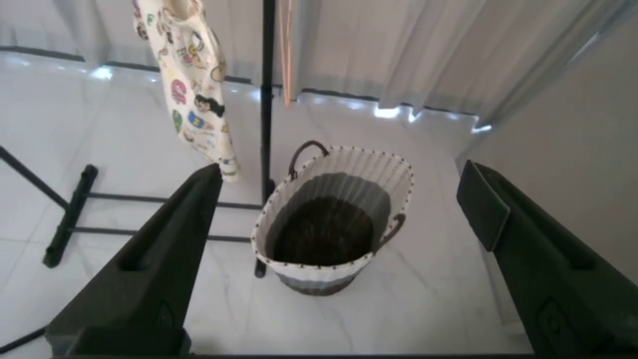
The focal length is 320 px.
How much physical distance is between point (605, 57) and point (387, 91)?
2.733ft

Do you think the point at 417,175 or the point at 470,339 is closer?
the point at 470,339

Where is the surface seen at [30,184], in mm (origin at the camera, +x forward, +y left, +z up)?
(1230, 1100, -22)

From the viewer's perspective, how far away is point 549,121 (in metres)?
1.158

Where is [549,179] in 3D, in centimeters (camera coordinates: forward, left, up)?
(113.0, -83.2, 0.2)

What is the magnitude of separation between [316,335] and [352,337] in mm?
129

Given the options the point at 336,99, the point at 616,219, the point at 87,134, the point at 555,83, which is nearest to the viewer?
the point at 616,219

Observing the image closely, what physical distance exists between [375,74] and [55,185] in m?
1.457

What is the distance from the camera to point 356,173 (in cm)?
109.5

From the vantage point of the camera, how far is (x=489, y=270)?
1.328 metres

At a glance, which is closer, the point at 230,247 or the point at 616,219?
the point at 616,219

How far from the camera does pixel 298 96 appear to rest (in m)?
1.640

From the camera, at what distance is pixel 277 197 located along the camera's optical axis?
2.945 feet

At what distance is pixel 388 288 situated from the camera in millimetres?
1235

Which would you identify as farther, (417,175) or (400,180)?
(417,175)

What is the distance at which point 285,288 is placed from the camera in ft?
3.861

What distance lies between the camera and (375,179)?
110.8 centimetres

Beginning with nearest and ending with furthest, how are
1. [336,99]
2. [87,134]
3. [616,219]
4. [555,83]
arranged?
1. [616,219]
2. [555,83]
3. [87,134]
4. [336,99]

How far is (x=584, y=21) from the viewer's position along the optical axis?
1258 mm

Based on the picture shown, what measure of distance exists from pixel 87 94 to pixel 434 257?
5.612 feet

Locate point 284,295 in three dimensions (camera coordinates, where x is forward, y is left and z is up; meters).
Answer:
(1.164, 0.112, -0.420)

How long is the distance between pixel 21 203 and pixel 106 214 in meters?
0.307

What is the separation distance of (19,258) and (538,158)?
1884mm
